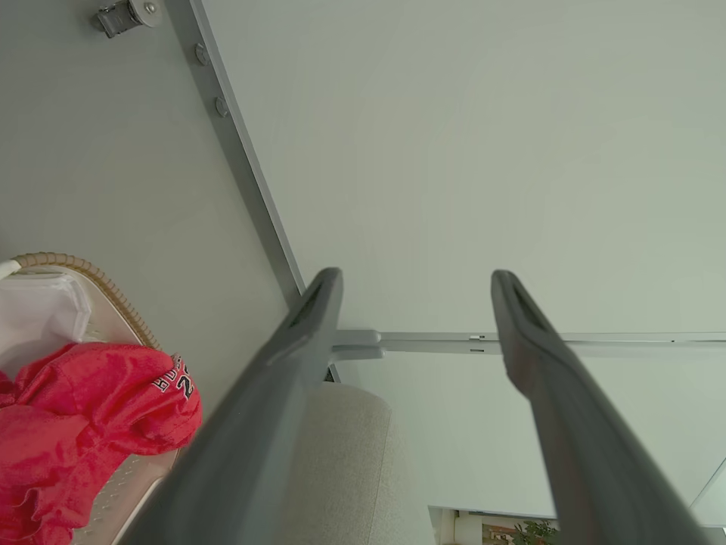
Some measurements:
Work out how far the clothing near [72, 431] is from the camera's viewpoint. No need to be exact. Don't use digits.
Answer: thirty-five centimetres
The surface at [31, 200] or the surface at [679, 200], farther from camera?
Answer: the surface at [679, 200]
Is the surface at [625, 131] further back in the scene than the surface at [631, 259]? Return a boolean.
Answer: false
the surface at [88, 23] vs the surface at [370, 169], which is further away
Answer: the surface at [370, 169]
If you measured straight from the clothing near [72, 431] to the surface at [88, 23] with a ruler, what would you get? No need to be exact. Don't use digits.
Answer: fifty centimetres
